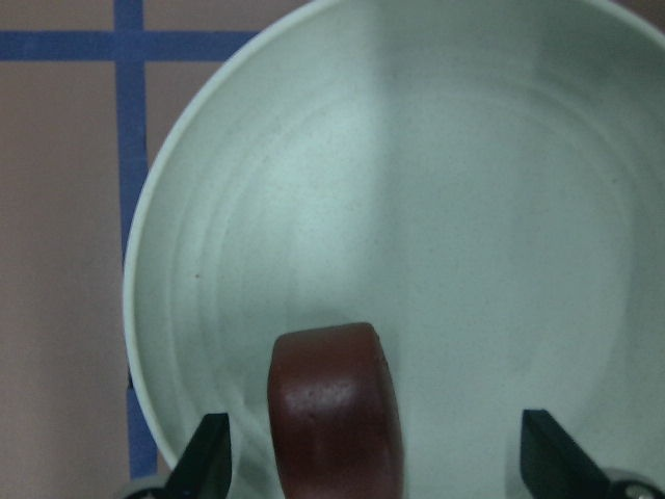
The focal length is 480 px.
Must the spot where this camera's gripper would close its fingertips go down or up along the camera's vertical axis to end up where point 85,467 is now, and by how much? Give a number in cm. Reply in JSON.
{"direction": "down", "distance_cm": 2.2}

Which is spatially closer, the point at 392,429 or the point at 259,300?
the point at 392,429

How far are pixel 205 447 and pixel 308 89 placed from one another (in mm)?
107

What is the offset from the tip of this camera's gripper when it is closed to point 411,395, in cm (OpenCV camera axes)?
(1.5, -0.7, 0.9)

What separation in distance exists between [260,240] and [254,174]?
0.022 m

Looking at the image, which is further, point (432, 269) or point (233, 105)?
point (432, 269)

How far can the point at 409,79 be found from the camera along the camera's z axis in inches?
6.08

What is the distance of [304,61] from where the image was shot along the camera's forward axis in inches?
5.64

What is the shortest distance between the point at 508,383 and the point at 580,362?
2.6cm

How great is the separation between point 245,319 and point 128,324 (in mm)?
38

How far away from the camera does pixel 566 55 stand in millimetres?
146

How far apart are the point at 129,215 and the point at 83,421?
77mm

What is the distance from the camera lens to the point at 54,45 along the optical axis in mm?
158

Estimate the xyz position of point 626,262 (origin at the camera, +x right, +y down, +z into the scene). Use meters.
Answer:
(0.099, 0.005, 0.164)

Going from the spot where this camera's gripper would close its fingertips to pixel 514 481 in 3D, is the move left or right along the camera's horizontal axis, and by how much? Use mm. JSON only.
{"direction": "right", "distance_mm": 52}

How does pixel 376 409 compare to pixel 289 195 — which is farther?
pixel 289 195

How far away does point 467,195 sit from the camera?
0.530ft

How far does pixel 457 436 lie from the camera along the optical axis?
171 millimetres

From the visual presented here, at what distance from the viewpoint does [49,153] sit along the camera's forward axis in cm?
16.2

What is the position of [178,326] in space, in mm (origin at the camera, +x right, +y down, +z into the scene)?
(-51, 25, 155)

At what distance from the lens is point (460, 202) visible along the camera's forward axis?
0.530 feet

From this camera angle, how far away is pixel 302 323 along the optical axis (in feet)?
0.546

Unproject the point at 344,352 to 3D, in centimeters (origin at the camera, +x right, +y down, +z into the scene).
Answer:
(0.2, 3.1, 14.2)

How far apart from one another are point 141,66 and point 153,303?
7.8 cm

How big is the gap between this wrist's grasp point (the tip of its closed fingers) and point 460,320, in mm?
46
